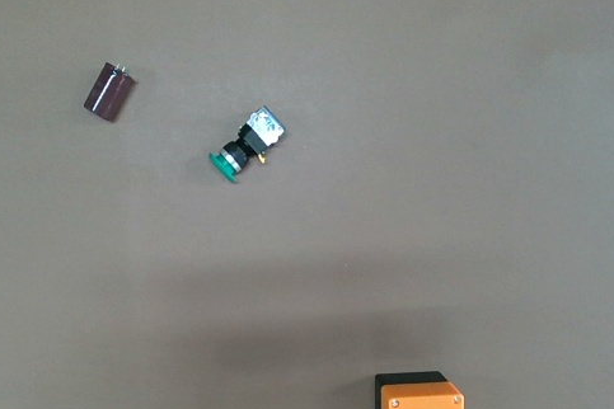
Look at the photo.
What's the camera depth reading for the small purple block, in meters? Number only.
0.495
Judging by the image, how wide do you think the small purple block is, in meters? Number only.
0.032
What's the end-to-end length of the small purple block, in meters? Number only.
0.055
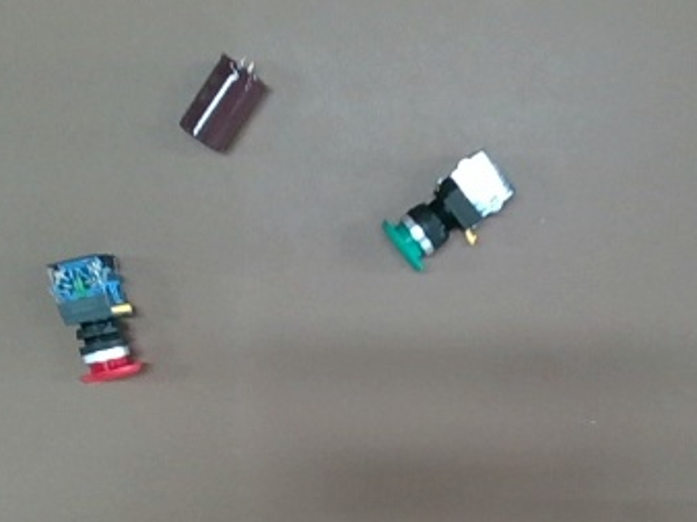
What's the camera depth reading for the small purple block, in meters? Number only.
0.477
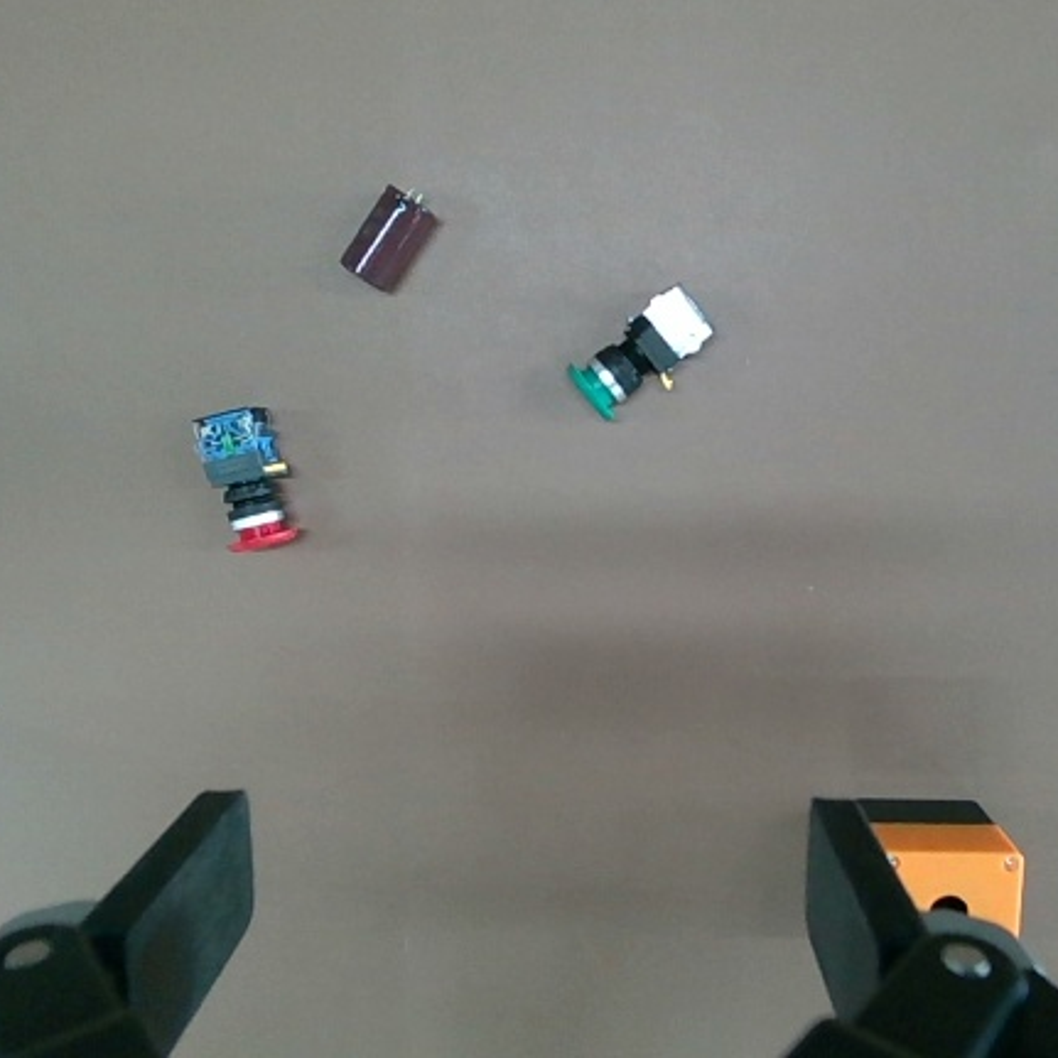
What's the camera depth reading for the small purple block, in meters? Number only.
0.513
